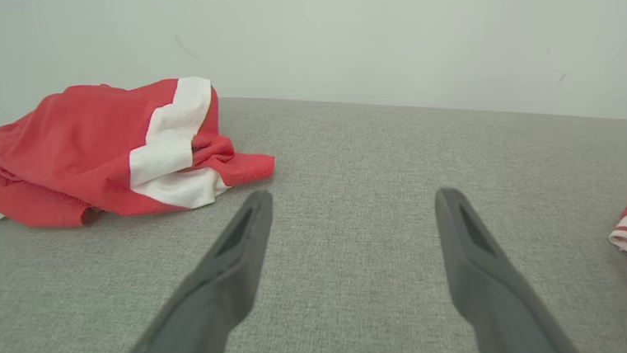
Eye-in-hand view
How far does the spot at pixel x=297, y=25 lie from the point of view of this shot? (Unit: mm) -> 597 mm.
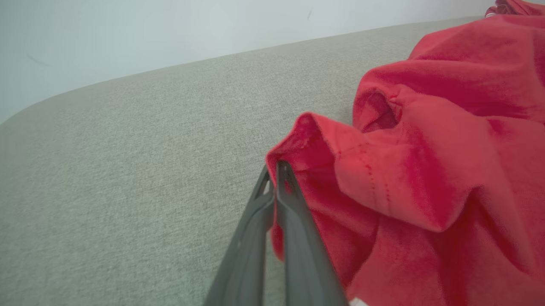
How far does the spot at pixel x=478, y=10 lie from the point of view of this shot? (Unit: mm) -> 563 mm.
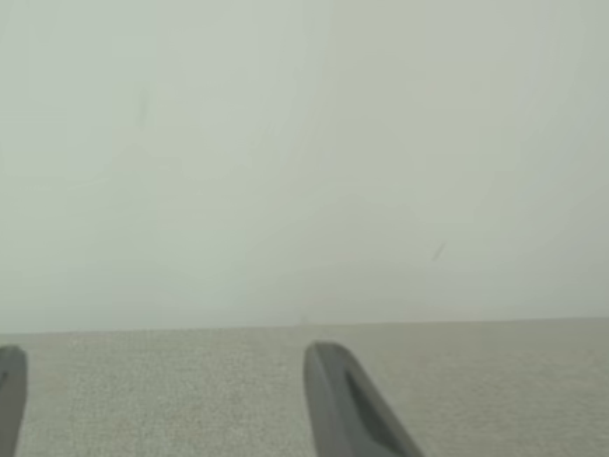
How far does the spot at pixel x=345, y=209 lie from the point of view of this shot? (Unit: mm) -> 632 mm.
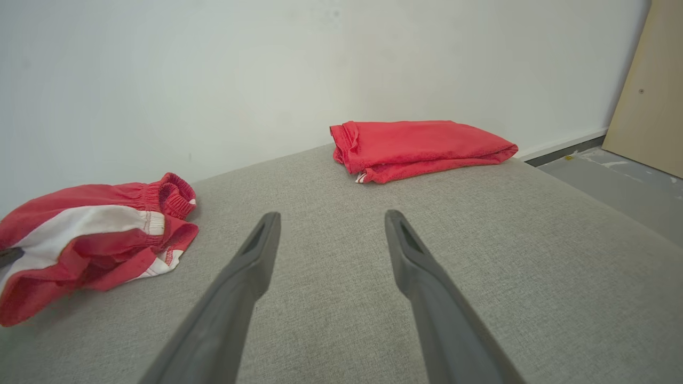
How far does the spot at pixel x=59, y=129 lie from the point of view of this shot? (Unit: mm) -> 479 mm.
